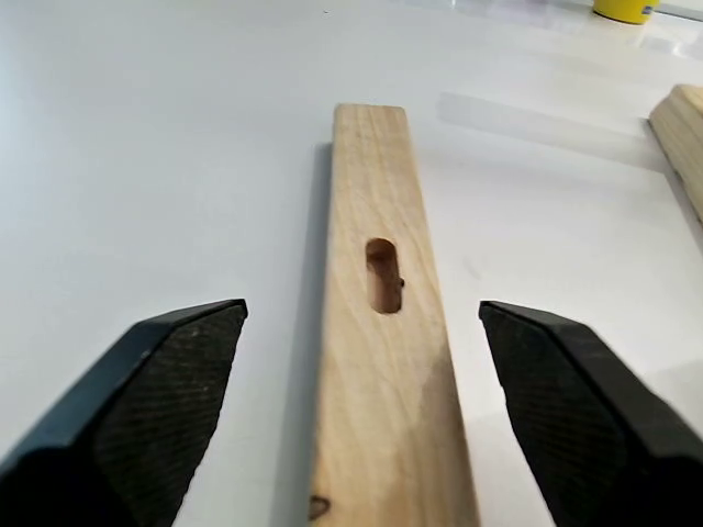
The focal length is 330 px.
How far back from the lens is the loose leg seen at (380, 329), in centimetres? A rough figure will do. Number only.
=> 9
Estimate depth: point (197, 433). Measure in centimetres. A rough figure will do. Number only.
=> 7
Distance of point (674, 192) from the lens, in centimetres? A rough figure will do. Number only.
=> 17
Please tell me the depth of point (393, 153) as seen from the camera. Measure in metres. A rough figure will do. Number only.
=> 0.14
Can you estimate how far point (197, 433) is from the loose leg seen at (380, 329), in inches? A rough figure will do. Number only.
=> 2
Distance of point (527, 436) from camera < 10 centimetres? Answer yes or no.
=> Yes
